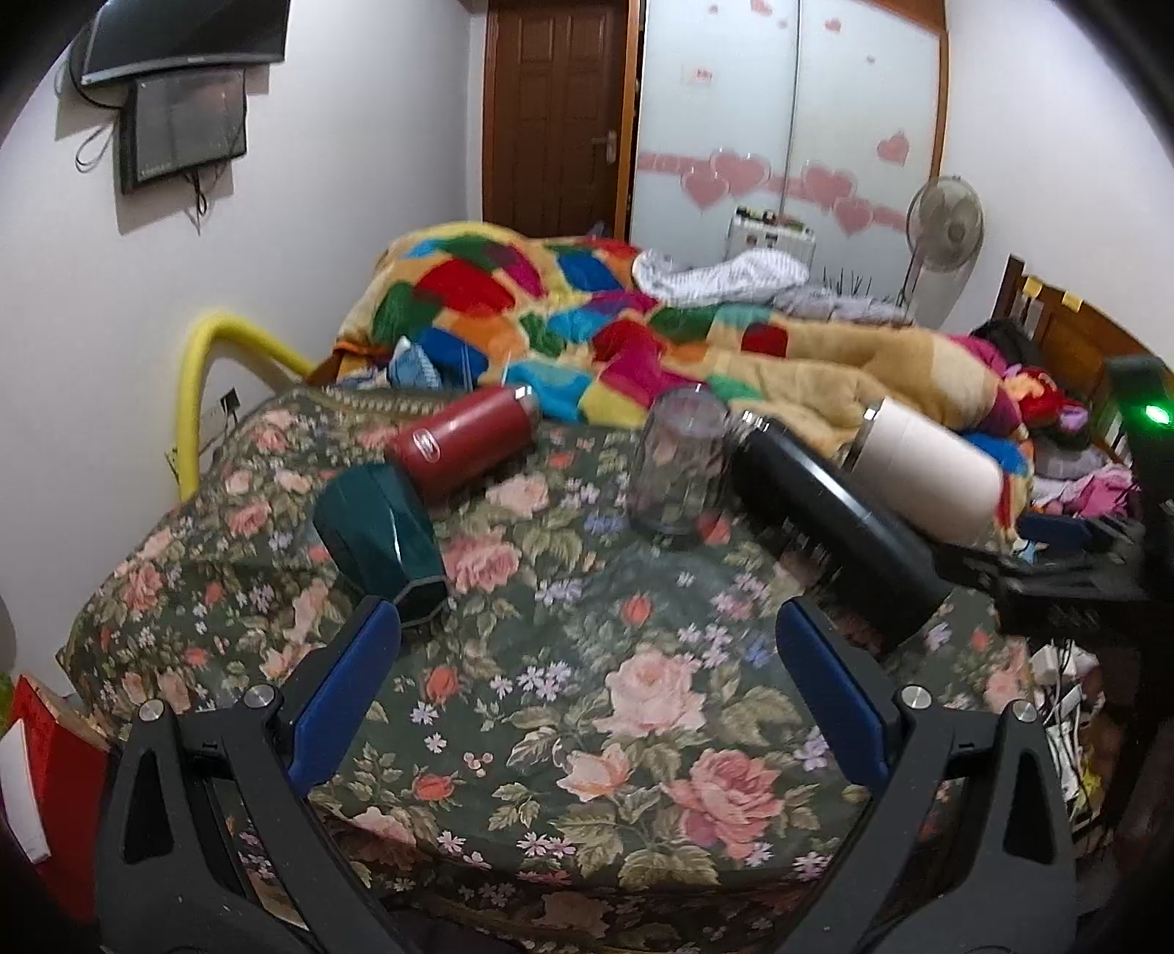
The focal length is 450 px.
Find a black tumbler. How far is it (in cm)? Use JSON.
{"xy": [830, 522], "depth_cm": 25.8}
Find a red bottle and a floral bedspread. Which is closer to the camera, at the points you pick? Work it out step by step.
Red bottle: pixel (467, 441), depth ≈ 31.8 cm
Floral bedspread: pixel (632, 705), depth ≈ 22.0 cm
Comparison: 22.0 < 31.8
Closer: floral bedspread
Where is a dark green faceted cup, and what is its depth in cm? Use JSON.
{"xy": [386, 536], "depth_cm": 23.1}
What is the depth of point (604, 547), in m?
0.303
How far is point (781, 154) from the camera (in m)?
1.533
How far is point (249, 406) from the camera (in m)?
1.116
